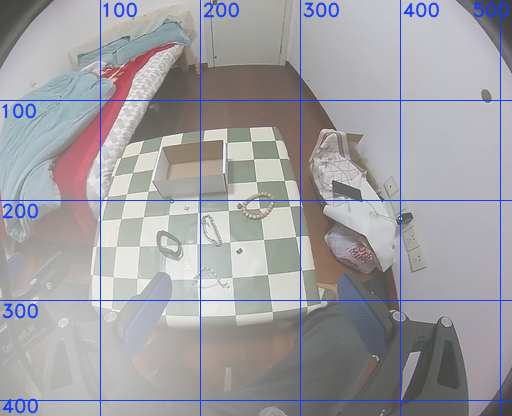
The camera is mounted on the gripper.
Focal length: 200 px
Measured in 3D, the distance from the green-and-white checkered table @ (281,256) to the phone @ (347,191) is fifty-six centimetres.
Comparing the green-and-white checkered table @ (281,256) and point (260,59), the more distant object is point (260,59).
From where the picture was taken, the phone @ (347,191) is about eighty-two centimetres away.
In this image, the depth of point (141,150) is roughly fifty-seven centimetres.
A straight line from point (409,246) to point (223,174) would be eighty-one centimetres long.
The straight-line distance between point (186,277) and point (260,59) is two hundred fifty-one centimetres.
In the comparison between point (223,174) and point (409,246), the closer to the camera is point (223,174).
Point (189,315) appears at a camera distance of thirty-six centimetres.
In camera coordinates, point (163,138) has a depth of fifty-nine centimetres.
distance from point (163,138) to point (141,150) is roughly nine centimetres
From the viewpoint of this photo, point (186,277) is forty centimetres away.
